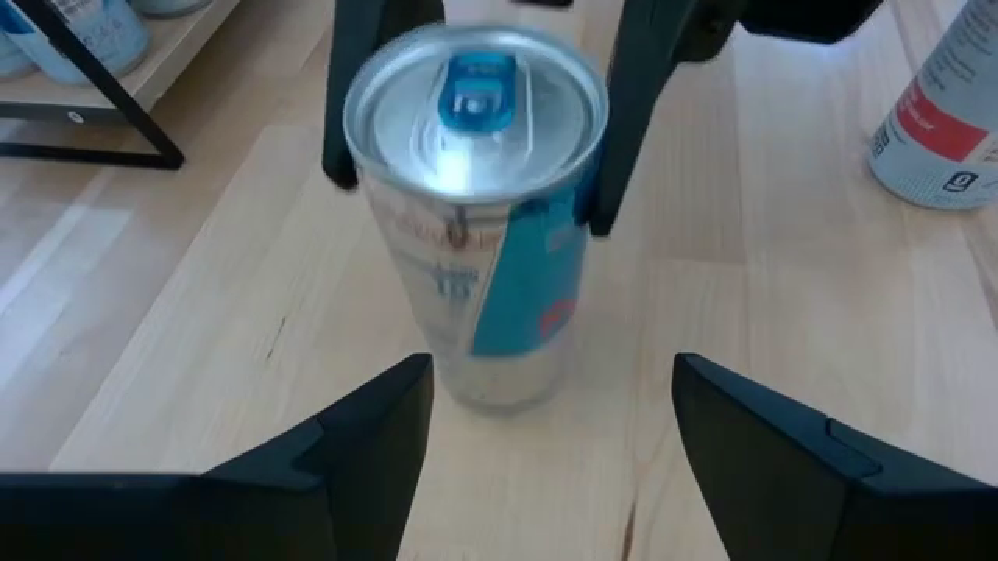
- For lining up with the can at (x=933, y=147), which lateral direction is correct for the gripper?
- Right.
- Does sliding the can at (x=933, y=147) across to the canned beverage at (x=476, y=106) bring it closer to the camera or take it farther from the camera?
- Closer.
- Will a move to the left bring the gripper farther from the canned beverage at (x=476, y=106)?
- No.
